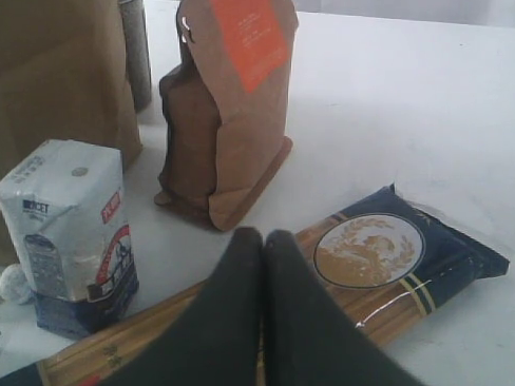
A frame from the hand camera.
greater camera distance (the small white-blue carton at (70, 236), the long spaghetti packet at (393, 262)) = the long spaghetti packet
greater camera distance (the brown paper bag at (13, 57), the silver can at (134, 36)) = the silver can
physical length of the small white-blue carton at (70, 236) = 10.5 cm
